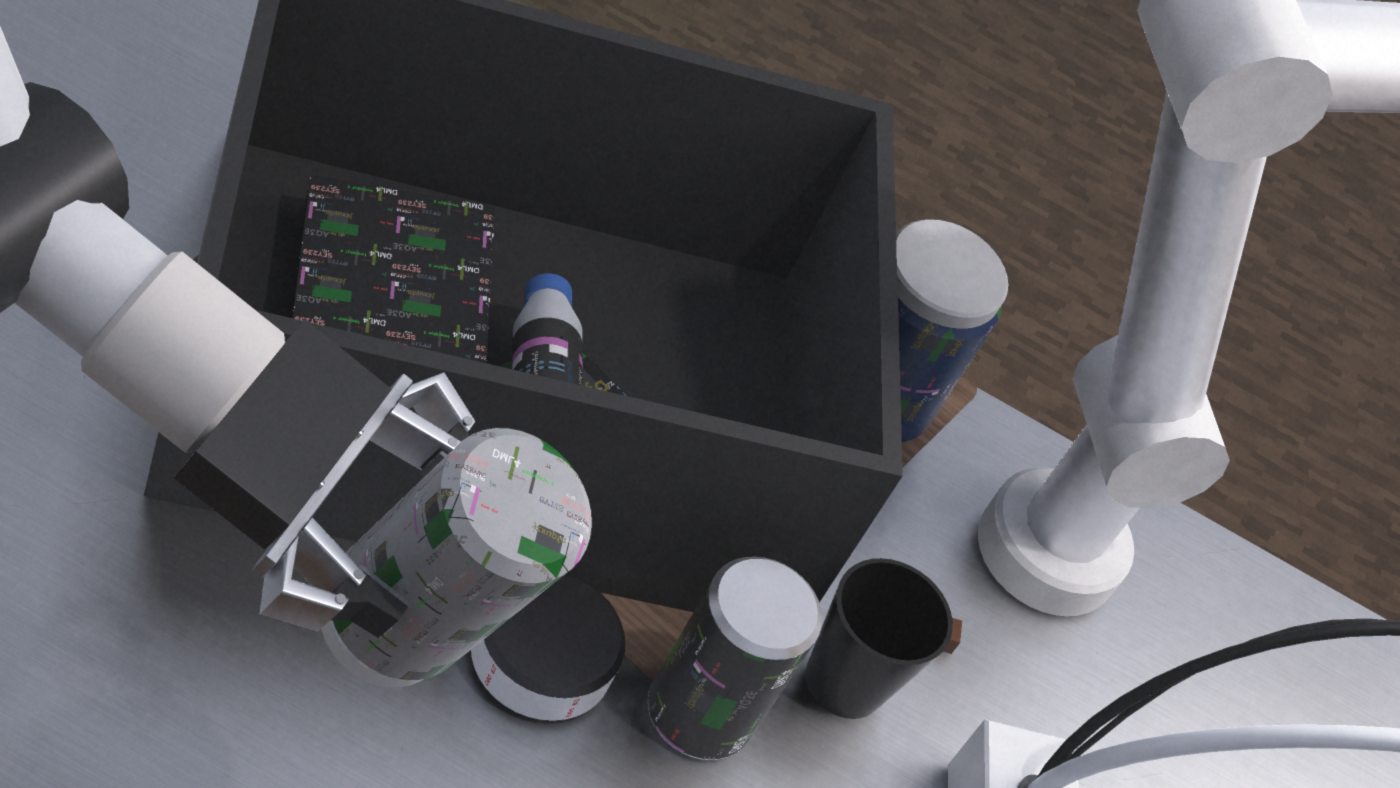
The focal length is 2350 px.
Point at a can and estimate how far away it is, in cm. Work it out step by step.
Pixel: (554, 653)
Endpoints: (501, 703), (615, 611)
Apparent size = √((615 − 501)² + (703 − 611)²) = 146 px
Actual size ≈ 8.6 cm
Distance from the camera = focal length × actual size / apparent size = 2350 × 8.6 / 146 = 138.4 cm
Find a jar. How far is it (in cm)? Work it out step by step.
Pixel: (466, 554)
Endpoints: (398, 503), (508, 619)
Apparent size = √((508 − 398)² + (619 − 503)²) = 160 px
Actual size ≈ 7.0 cm
Distance from the camera = focal length × actual size / apparent size = 2350 × 7.0 / 160 = 102.8 cm
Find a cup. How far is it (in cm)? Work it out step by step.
Pixel: (887, 625)
Endpoints: (851, 718), (911, 567)
Apparent size = √((911 − 851)² + (718 − 567)²) = 162 px
Actual size ≈ 9.7 cm
Distance from the camera = focal length × actual size / apparent size = 2350 × 9.7 / 162 = 140.7 cm
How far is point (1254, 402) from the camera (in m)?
2.91
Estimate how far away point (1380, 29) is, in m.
1.20
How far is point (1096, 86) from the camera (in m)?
3.19
